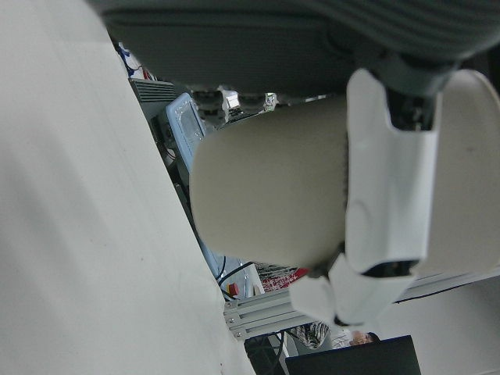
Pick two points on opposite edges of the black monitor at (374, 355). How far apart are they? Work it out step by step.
Real size ≈ 26.0 cm
Edge pixels: (305, 355), (416, 355)
Apparent size = 416 - 305 = 111 px
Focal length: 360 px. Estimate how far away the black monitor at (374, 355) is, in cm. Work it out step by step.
Depth = focal length · real size / apparent size = 360 · 26.0 / 111 = 84.3 cm
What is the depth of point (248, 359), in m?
0.677
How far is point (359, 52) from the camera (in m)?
0.075
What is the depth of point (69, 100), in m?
0.365
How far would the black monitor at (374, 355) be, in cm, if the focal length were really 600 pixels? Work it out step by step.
Depth = focal length · real size / apparent size = 600 · 26.0 / 111 = 140.5 cm
